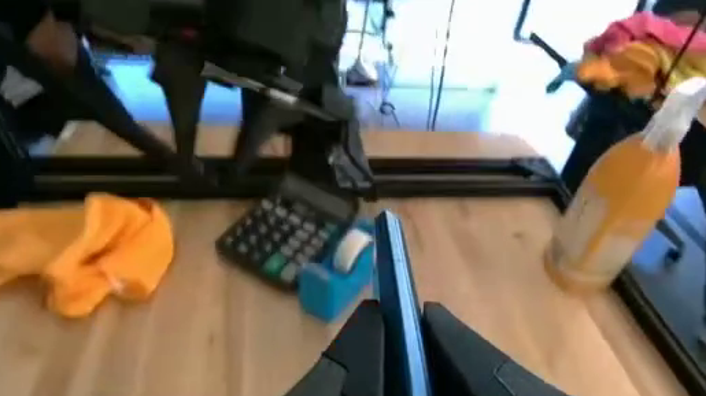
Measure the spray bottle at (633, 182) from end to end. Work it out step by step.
Physical span ≈ 25.7 cm
Edges: (564, 287), (703, 78)
Span in pixels = sqrt((703 - 564)^2 + (287 - 78)^2) = 251 px
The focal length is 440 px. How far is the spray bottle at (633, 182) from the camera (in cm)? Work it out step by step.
Distance from the camera = focal length * physical span / span in pixels = 440 * 25.7 / 251 = 45.1 cm
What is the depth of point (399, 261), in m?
0.113
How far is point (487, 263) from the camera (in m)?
0.567
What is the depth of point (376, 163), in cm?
67.0
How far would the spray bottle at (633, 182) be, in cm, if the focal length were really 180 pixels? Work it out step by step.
Distance from the camera = focal length * physical span / span in pixels = 180 * 25.7 / 251 = 18.4 cm
